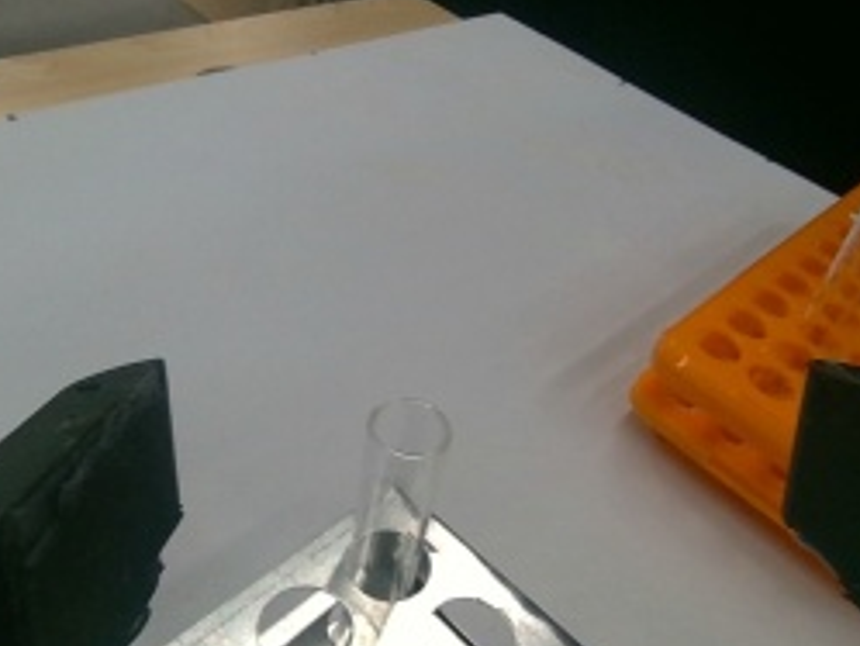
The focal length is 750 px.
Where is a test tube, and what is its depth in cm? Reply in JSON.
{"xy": [381, 568], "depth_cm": 15.0}
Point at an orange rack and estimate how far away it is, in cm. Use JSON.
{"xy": [716, 388], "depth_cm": 26.1}
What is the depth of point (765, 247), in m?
0.423
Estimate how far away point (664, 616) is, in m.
0.246
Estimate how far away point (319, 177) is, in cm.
39.1
